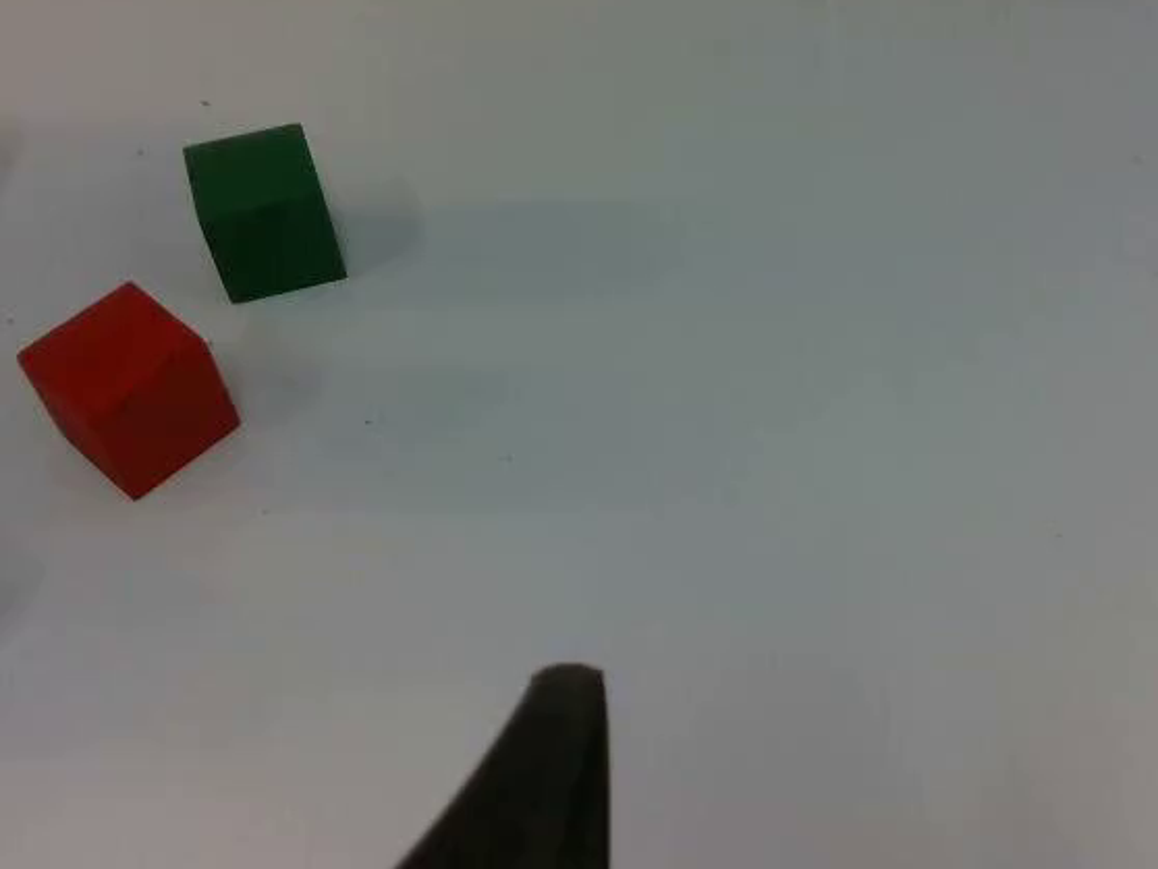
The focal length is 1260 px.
Query: Scanning this photo from top to bottom, which do you reach first, the red cube located at 127,380 or the green cube located at 260,206?
Result: the green cube
Query: If the green cube located at 260,206 swapped spots with whatever lies at the centre of the frame, would the green cube located at 260,206 head left or right?
Result: right
